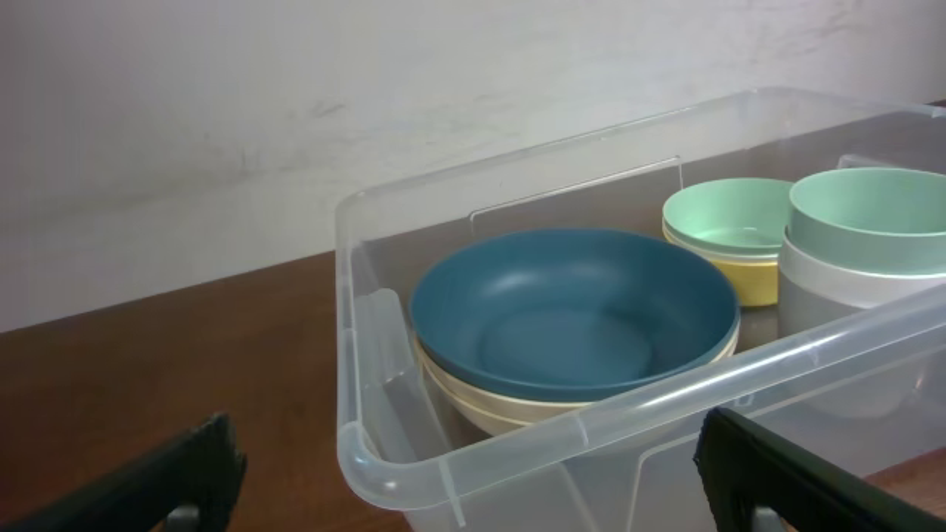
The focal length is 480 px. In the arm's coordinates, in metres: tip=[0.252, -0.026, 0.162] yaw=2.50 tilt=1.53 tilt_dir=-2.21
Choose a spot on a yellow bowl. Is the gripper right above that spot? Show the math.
Yellow bowl: at (750, 274)
Going straight down, the gripper lands: below the image
Error right in the image ~ 0.175 m
Error up in the image ~ 0.224 m
Image right, in the arm's axes = (cos(yaw), sin(yaw)) = (cos(2.50), sin(2.50)) = (-0.801, 0.598)
Image up, in the arm's axes = (-sin(yaw), cos(yaw)) = (-0.598, -0.801)
Move = error right * image right + error up * image up = 0.175 * (-0.801, 0.598) + 0.224 * (-0.598, -0.801) = (-0.274, -0.075) m
New position = tip + move = (0.252, -0.026) + (-0.274, -0.075) = (-0.022, -0.101) m
Length of the move = sqrt((-0.274)**2 + (-0.075)**2) = 0.284 m
Lined up (within 0.02 m)? 0.284 >= 0.02, so no
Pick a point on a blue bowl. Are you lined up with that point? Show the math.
Blue bowl: at (563, 315)
Going straight down, the gripper lands: below the image
Error right in the image ~ 0.044 m
Error up in the image ~ 0.240 m
Image right, in the arm's axes = (cos(yaw), sin(yaw)) = (cos(2.50), sin(2.50)) = (-0.801, 0.598)
Image up, in the arm's axes = (-sin(yaw), cos(yaw)) = (-0.598, -0.801)
Move = error right * image right + error up * image up = 0.044 * (-0.801, 0.598) + 0.240 * (-0.598, -0.801) = (-0.179, -0.166) m
New position = tip + move = (0.252, -0.026) + (-0.179, -0.166) = (0.073, -0.192) m
Length of the move = sqrt((-0.179)**2 + (-0.166)**2) = 0.244 m
Lined up (within 0.02 m)? 0.244 >= 0.02, so no
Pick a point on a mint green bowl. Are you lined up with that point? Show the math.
Mint green bowl: at (868, 212)
Going straight down, the gripper lands: below the image
Error right in the image ~ 0.207 m
Error up in the image ~ 0.173 m
Image right, in the arm's axes = (cos(yaw), sin(yaw)) = (cos(2.50), sin(2.50)) = (-0.801, 0.598)
Image up, in the arm's axes = (-sin(yaw), cos(yaw)) = (-0.598, -0.801)
Move = error right * image right + error up * image up = 0.207 * (-0.801, 0.598) + 0.173 * (-0.598, -0.801) = (-0.269, -0.015) m
New position = tip + move = (0.252, -0.026) + (-0.269, -0.015) = (-0.017, -0.041) m
Length of the move = sqrt((-0.269)**2 + (-0.015)**2) = 0.269 m
Lined up (within 0.02 m)? 0.269 >= 0.02, so no
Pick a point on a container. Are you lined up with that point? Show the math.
Container: at (779, 148)
Going straight down, the gripper lands: below the image
Error right in the image ~ 0.259 m
Error up in the image ~ 0.351 m
Image right, in the arm's axes = (cos(yaw), sin(yaw)) = (cos(2.50), sin(2.50)) = (-0.801, 0.598)
Image up, in the arm's axes = (-sin(yaw), cos(yaw)) = (-0.598, -0.801)
Move = error right * image right + error up * image up = 0.259 * (-0.801, 0.598) + 0.351 * (-0.598, -0.801) = (-0.417, -0.126) m
New position = tip + move = (0.252, -0.026) + (-0.417, -0.126) = (-0.165, -0.152) m
Length of the move = sqrt((-0.417)**2 + (-0.126)**2) = 0.436 m
Lined up (within 0.02 m)? 0.436 >= 0.02, so no
